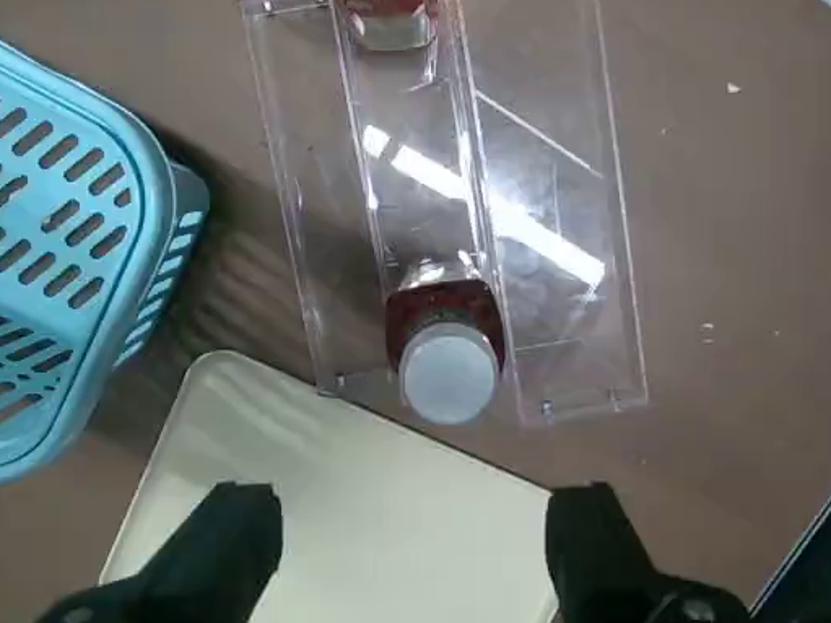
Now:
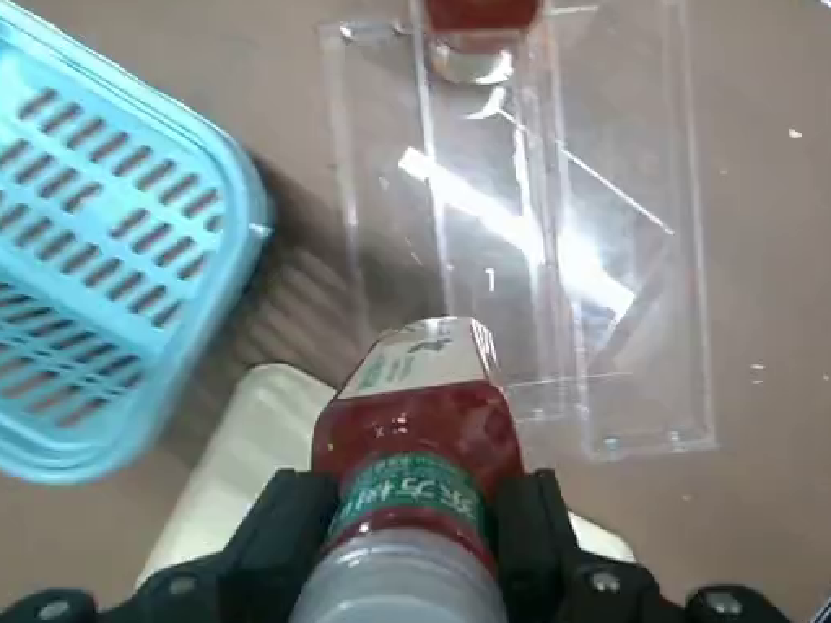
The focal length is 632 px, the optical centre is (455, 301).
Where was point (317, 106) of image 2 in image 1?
[244, 84]
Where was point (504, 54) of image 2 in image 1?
[421, 18]
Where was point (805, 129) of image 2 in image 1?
[741, 81]
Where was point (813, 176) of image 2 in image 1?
[753, 130]
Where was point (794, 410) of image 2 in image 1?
[745, 367]
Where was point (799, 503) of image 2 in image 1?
[754, 458]
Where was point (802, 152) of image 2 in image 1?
[740, 105]
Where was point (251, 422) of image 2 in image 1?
[200, 410]
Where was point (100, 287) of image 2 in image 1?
[34, 282]
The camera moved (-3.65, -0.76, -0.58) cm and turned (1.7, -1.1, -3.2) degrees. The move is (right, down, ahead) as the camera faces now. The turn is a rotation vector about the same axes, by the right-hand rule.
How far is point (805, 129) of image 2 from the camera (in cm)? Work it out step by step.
Match in image 1: (741, 81)
Lens distortion: small
With the camera's turn undone = (741, 81) rotated by (-1.7, 1.1, 3.2) degrees = (764, 116)
Shift in x = 764 - 805 = -41 px
Pixels from centre = 764 - 455 = 309 px
Depth = (focal length * move right - pixels from centre * move ahead) / shift = (632 * (-3.65) - 309 * (-0.58)) / (-41) = (-2306.8 - (-179.22)) / (-41) = -2127.58 / (-41) = 51.9 cm
